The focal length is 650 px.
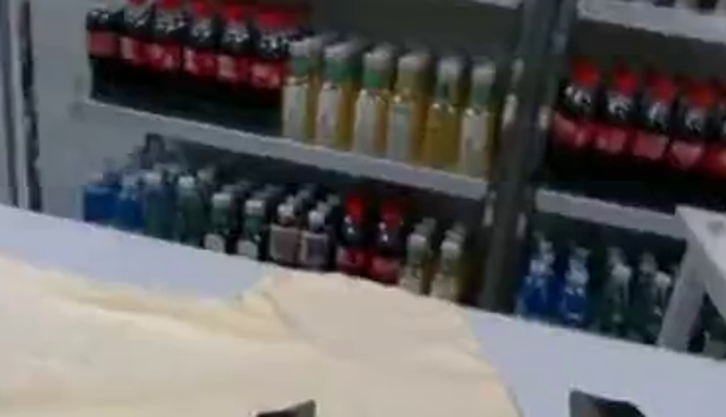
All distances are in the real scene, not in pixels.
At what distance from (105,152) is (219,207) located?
404mm

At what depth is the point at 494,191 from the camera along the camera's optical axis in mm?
1230

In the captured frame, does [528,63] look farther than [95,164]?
No

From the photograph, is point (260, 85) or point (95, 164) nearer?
point (260, 85)

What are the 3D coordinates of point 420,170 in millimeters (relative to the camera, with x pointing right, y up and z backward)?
(115, 73, -1289)

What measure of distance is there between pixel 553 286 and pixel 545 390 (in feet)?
2.934

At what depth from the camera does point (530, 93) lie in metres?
1.128

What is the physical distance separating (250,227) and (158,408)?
1068 millimetres

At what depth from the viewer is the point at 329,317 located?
509 millimetres

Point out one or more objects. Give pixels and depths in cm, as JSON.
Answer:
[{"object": "T-shirt", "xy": [30, 376], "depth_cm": 39.6}]

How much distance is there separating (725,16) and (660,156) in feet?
0.868

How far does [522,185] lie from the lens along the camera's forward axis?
3.868ft

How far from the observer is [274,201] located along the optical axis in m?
1.506

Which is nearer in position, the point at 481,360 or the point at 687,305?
the point at 481,360

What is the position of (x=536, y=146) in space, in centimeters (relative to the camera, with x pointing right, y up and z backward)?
(30.9, 10.9, -114.8)

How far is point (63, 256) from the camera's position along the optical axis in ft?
1.842

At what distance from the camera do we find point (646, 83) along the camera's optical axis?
122.1 cm

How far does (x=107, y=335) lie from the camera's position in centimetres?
45.0
